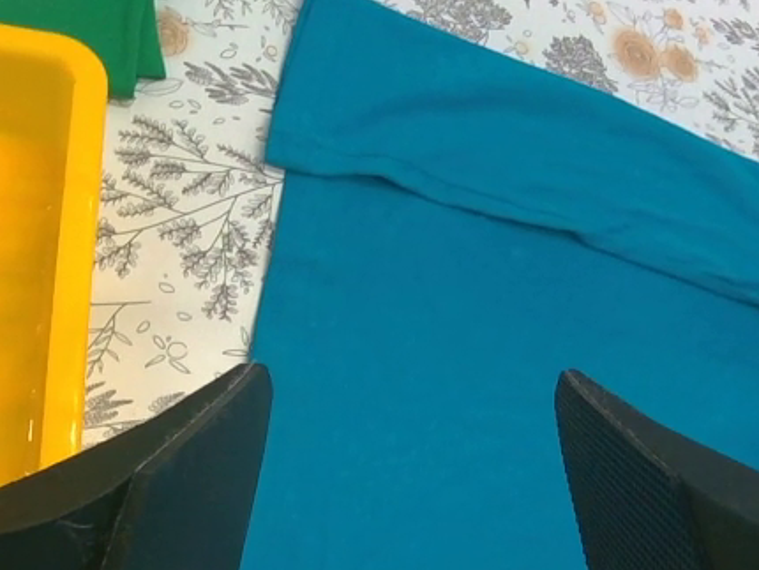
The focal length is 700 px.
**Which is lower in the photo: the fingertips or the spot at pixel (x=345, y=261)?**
The fingertips.

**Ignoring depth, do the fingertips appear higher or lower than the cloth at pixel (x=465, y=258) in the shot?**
Lower.

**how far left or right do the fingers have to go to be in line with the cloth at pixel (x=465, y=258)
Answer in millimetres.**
Right 28 millimeters.

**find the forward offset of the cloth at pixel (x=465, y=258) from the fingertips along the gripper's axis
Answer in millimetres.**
Approximately 177 millimeters.

